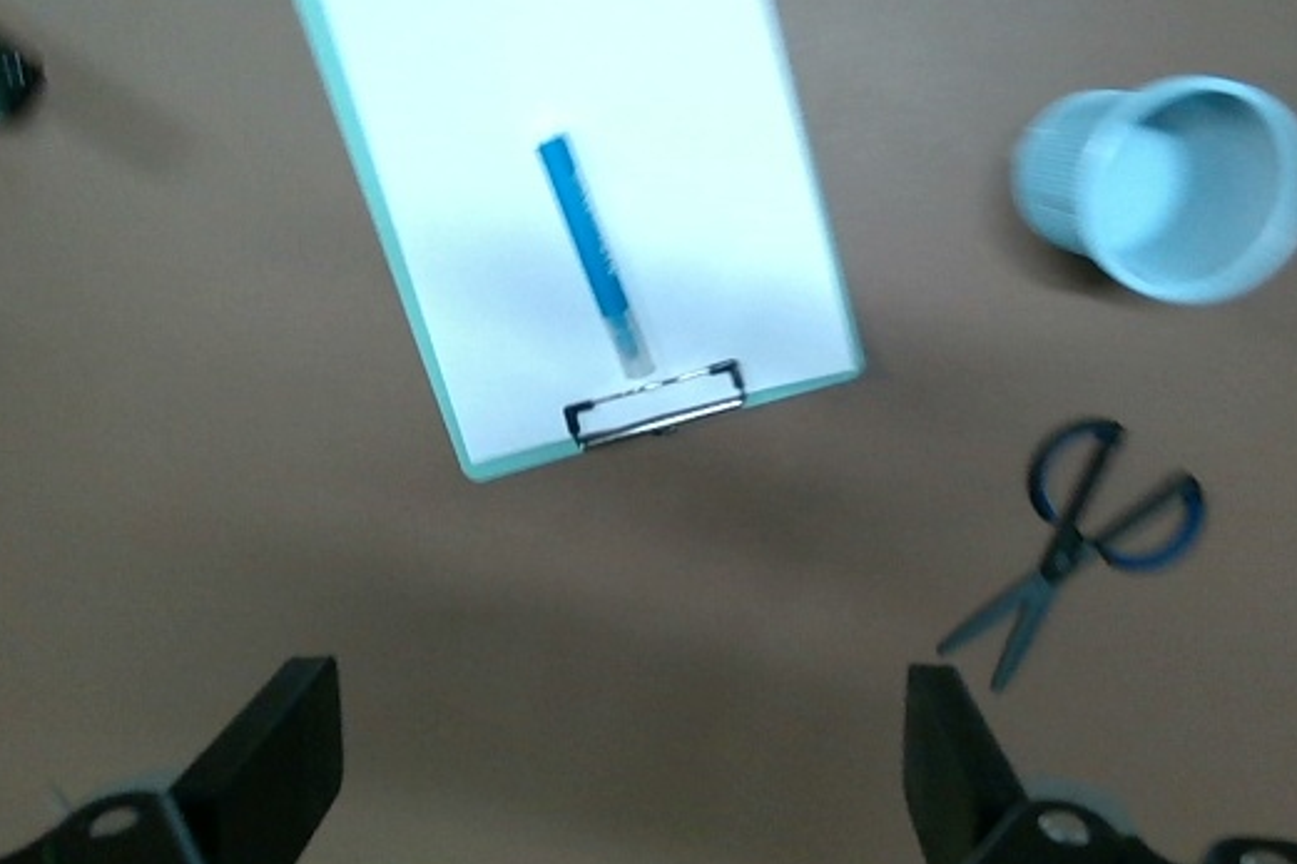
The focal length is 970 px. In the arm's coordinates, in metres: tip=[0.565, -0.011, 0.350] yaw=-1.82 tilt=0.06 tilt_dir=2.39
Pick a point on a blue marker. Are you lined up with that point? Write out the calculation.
Blue marker: at (553, 153)
Where the gripper would land: (687, 342)
Error right in the picture ≈ -0.065 m
Error up in the picture ≈ 0.097 m
Picture right, in the arm's axes = (cos(yaw), sin(yaw)) = (cos(-1.82), sin(-1.82)) = (-0.247, -0.969)
Picture up, in the arm's axes = (-sin(yaw), cos(yaw)) = (0.969, -0.247)
Move = error right × picture right + error up × picture up = -0.065 × (-0.247, -0.969) + 0.097 × (0.969, -0.247) = (0.110, 0.039) m
Target = tip + move = (0.565, -0.011) + (0.110, 0.039) = (0.675, 0.028) m
Length of the move = √(0.110² + 0.039²) = 0.117 m
Lined up (within 0.02 m)? 0.117 ≥ 0.02, so no
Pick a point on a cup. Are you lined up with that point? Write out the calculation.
Cup: at (1178, 183)
Where the gripper would land: (687, 342)
Error right in the picture ≈ 0.238 m
Error up in the picture ≈ 0.080 m
Picture right, in the arm's axes = (cos(yaw), sin(yaw)) = (cos(-1.82), sin(-1.82)) = (-0.247, -0.969)
Picture up, in the arm's axes = (-sin(yaw), cos(yaw)) = (0.969, -0.247)
Move = error right × picture right + error up × picture up = 0.238 × (-0.247, -0.969) + 0.080 × (0.969, -0.247) = (0.019, -0.250) m
Target = tip + move = (0.565, -0.011) + (0.019, -0.250) = (0.584, -0.261) m
Length of the move = √(0.019² + (-0.250)²) = 0.251 m
Lined up (within 0.02 m)? 0.251 ≥ 0.02, so no
